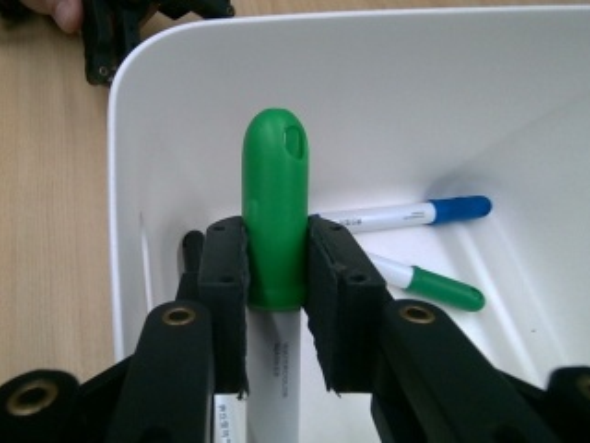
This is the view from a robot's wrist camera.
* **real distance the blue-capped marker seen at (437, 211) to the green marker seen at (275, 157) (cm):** 21
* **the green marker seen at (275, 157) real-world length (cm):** 5
